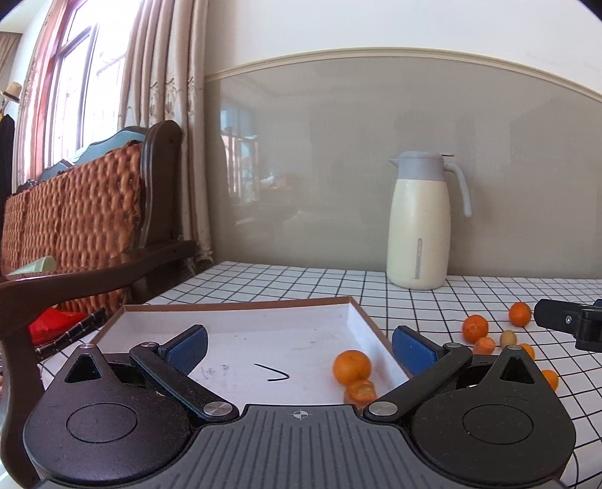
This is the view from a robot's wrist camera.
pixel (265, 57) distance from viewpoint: 63.0 cm
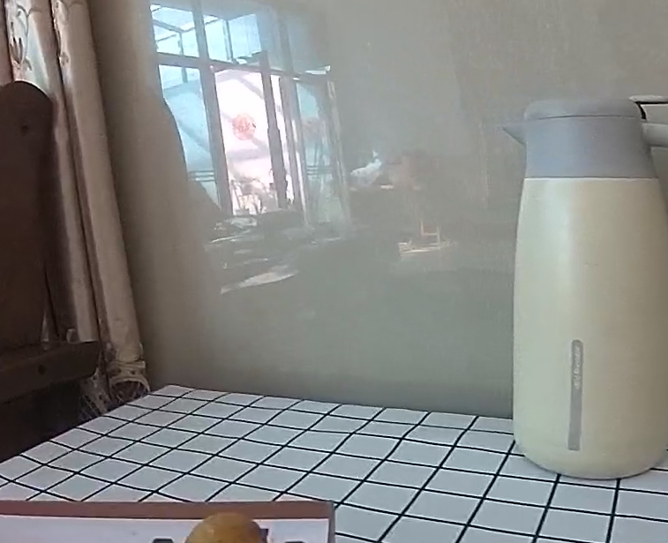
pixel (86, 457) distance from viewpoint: 54.7 cm
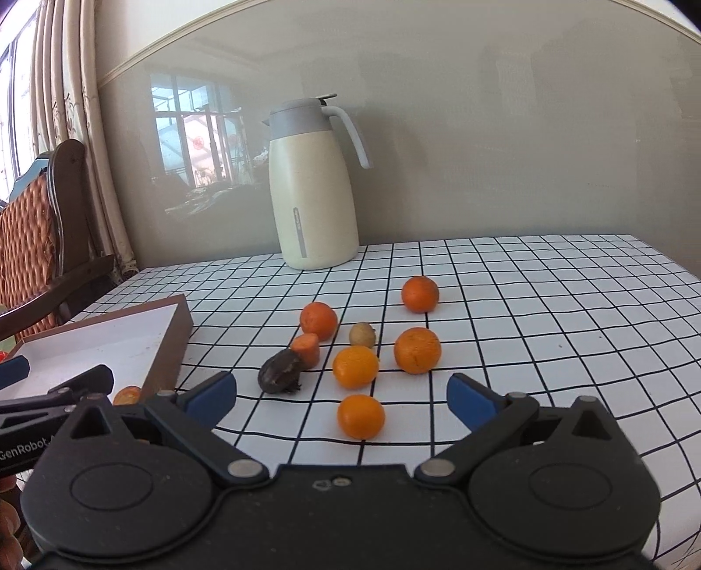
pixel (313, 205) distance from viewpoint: 47.1 cm
